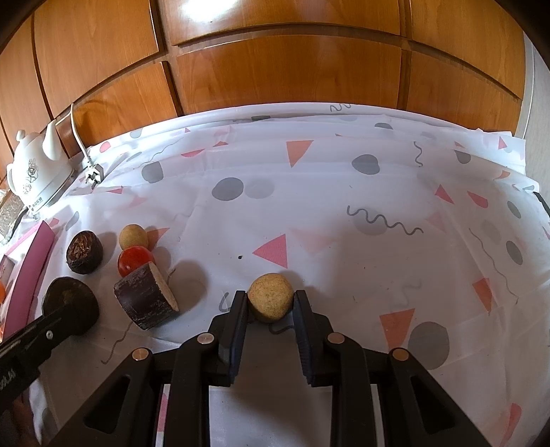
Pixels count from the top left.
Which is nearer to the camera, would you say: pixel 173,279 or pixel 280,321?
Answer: pixel 280,321
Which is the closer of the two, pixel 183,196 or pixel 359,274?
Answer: pixel 359,274
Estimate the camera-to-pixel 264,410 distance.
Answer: 77 mm
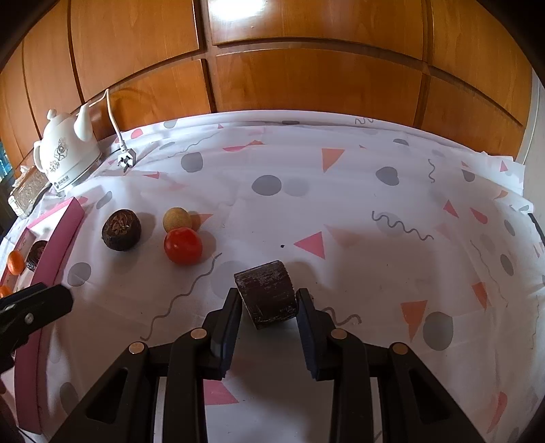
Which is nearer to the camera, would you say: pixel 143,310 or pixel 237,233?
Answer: pixel 143,310
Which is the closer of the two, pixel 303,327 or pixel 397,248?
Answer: pixel 303,327
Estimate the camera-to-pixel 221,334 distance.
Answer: 78 mm
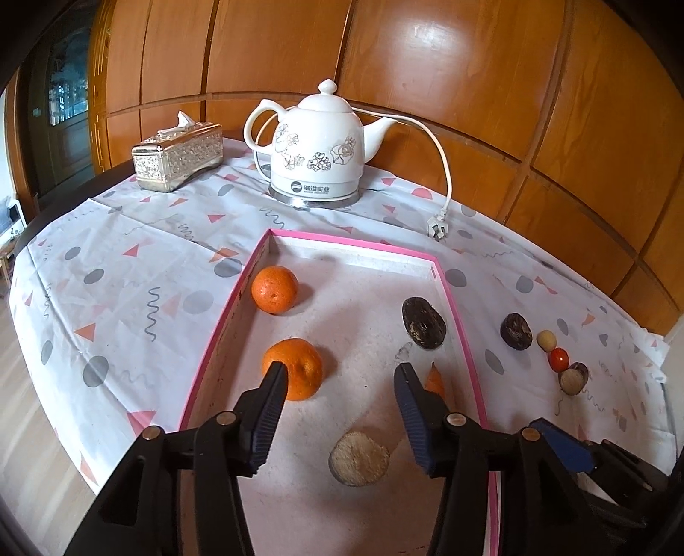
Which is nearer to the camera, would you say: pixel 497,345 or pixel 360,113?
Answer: pixel 497,345
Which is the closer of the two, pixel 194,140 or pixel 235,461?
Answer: pixel 235,461
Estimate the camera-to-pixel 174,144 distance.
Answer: 333 mm
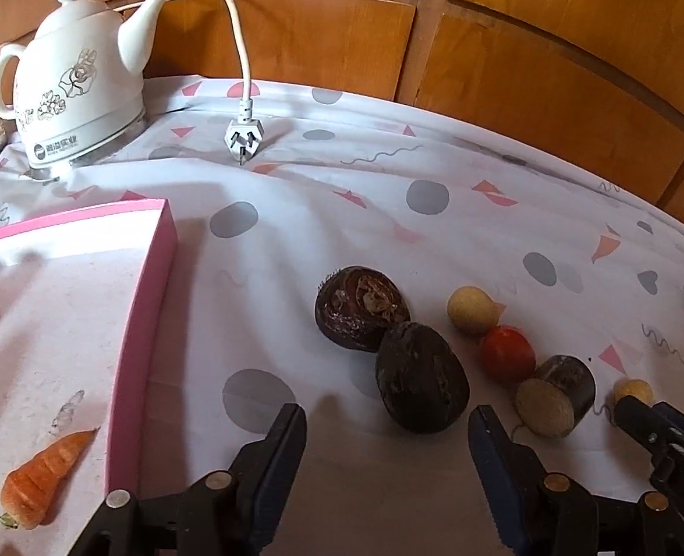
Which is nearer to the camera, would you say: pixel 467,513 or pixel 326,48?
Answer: pixel 467,513
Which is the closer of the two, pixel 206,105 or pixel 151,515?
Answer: pixel 151,515
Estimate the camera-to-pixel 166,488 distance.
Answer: 106 mm
